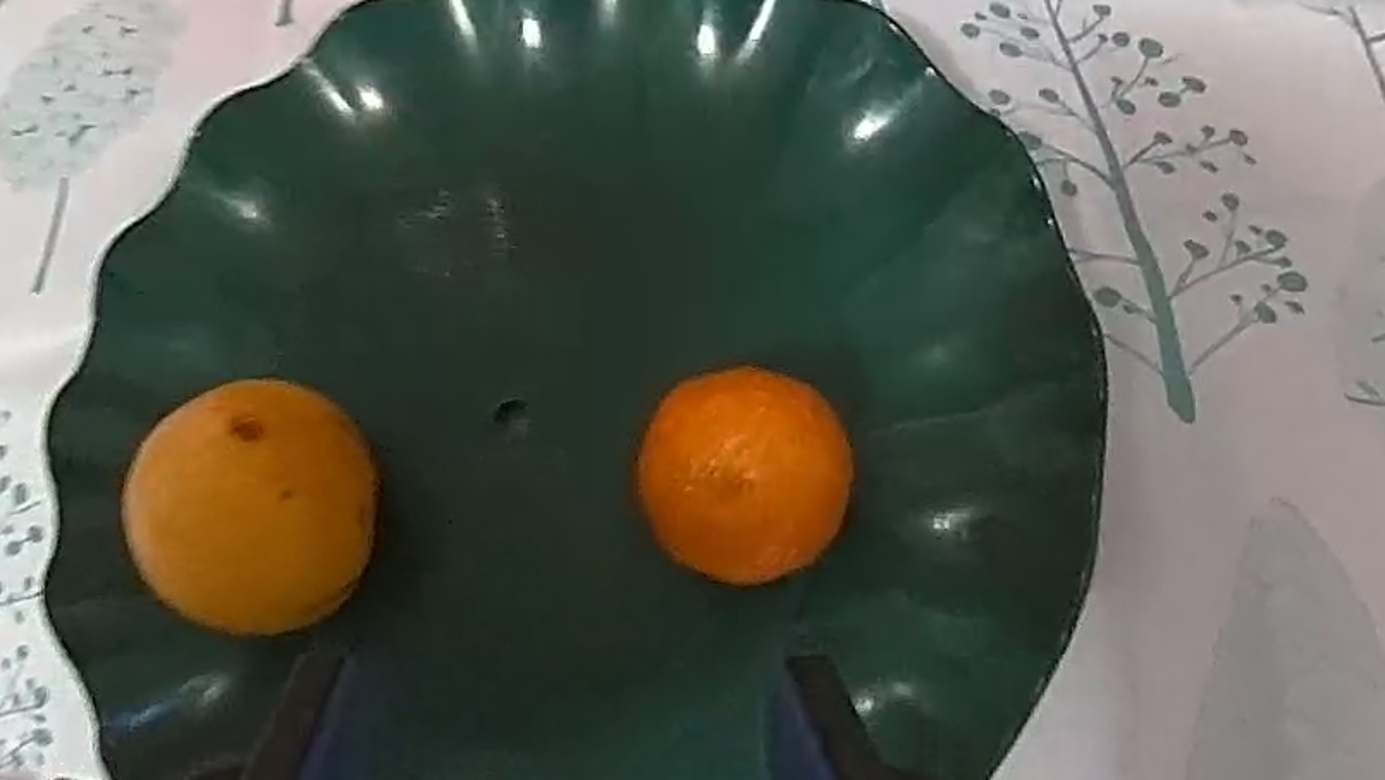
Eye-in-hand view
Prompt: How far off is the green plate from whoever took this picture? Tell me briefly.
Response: Its depth is about 25.2 cm.

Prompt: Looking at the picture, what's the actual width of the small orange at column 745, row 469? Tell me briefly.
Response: That'd be about 3.9 cm.

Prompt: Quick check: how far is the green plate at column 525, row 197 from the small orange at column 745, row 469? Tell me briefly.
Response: Best guess: 10.1 cm.

